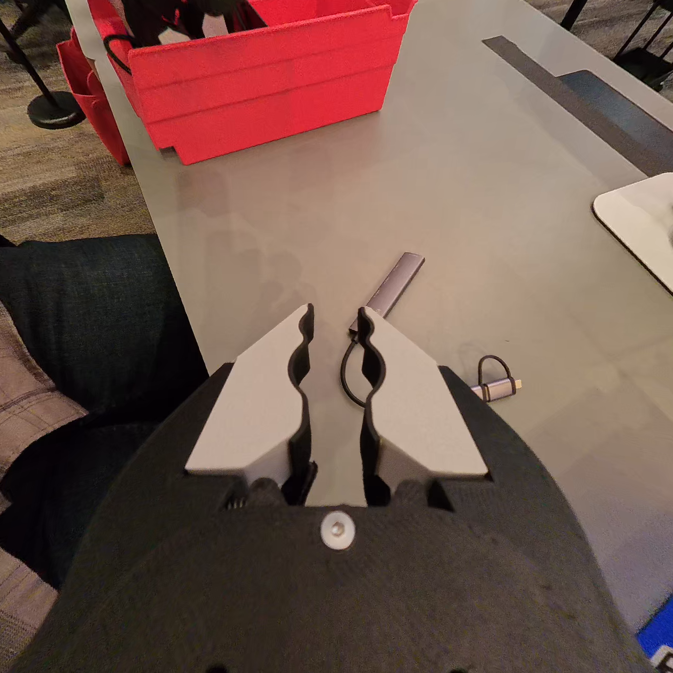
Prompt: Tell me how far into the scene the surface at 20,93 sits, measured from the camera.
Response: 1394 mm

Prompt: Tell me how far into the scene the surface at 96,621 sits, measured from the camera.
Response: 40 mm

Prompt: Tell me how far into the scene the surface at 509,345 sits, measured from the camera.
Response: 258 mm

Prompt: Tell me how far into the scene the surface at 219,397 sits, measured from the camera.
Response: 81 mm

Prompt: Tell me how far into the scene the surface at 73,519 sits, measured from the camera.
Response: 209 mm

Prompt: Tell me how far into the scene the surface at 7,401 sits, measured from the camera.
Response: 210 mm

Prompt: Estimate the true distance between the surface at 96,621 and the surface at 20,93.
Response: 2388 mm

